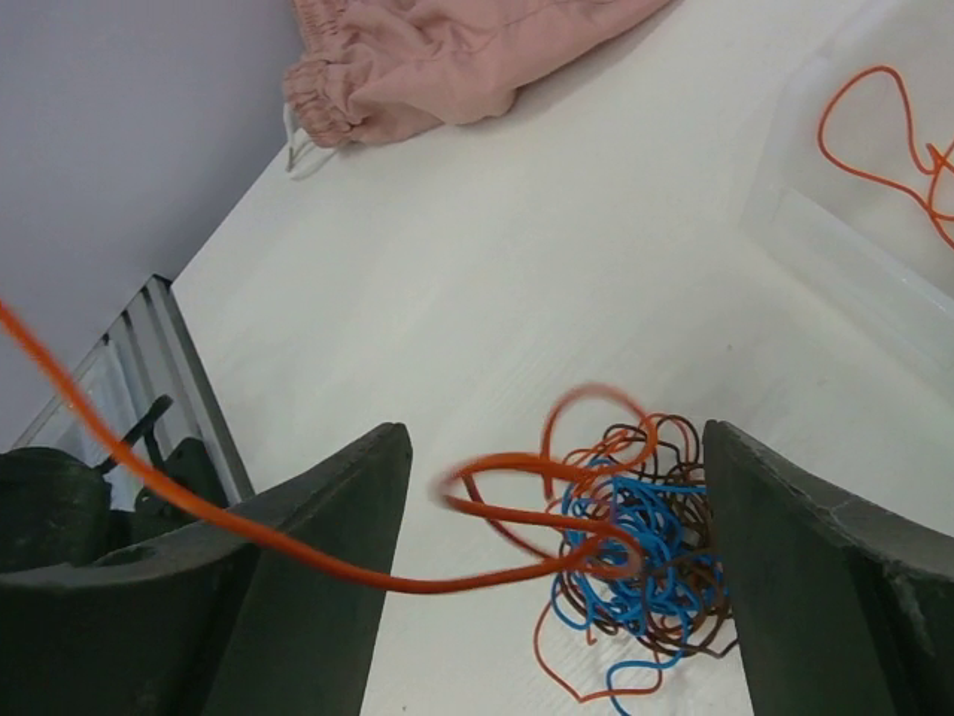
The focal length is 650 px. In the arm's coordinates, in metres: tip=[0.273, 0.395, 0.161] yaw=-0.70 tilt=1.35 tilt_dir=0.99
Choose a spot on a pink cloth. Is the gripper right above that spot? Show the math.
Pink cloth: pixel (410, 66)
Spot straight below the gripper: (723, 531)
Gap right in the picture ≈ -0.152 m
Gap up in the picture ≈ 0.294 m
Picture right, in the arm's axes = (cos(yaw), sin(yaw)) = (cos(-0.70), sin(-0.70)) = (0.765, -0.644)
Picture up, in the arm's axes = (-sin(yaw), cos(yaw)) = (0.644, 0.765)
Move = gap right · picture right + gap up · picture up = -0.152 · (0.765, -0.644) + 0.294 · (0.644, 0.765) = (0.073, 0.323) m
New position = tip + move = (0.273, 0.395) + (0.073, 0.323) = (0.346, 0.718) m
Distance to move = √(0.073² + 0.323²) = 0.331 m
Lined up (within 0.02 m)? 0.331 ≥ 0.02, so no
